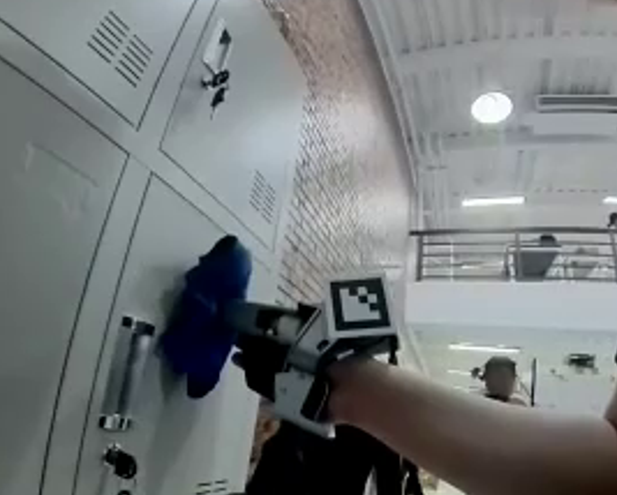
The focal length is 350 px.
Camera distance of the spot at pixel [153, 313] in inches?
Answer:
roughly 12.4 inches
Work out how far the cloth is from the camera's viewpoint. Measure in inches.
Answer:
roughly 13.7 inches
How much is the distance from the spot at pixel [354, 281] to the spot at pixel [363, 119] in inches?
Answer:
roughly 127.0 inches
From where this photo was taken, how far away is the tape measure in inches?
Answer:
I don't see a tape measure.
